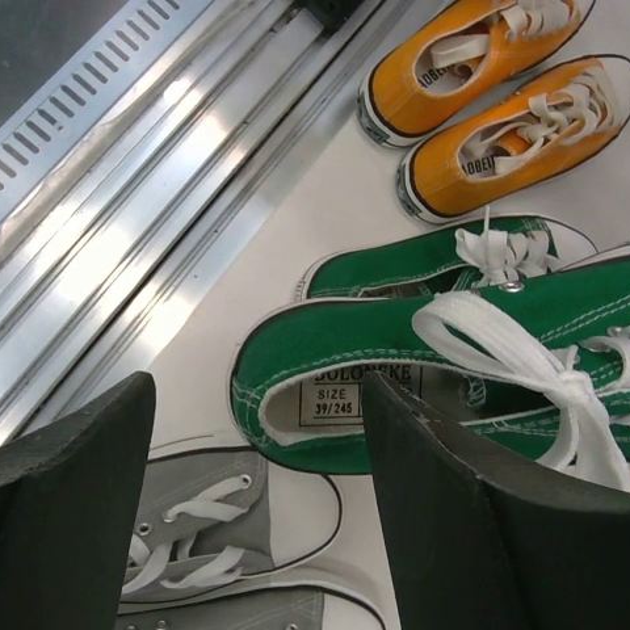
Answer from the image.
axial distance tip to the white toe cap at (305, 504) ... 3.8 cm
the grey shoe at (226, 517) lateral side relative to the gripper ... left
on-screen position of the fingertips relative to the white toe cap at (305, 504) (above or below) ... above
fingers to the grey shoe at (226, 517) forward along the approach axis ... 2.3 cm
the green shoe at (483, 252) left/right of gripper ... right
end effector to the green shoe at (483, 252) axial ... 15.7 cm
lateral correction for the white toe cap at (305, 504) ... right 2.7 cm
